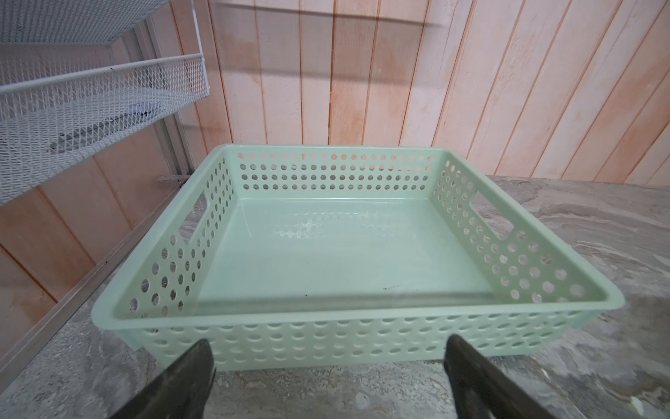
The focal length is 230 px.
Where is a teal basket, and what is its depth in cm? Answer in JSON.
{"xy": [345, 255], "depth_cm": 28.6}
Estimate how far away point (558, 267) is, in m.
0.192
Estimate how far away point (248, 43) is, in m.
0.372
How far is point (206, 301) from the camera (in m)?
0.230
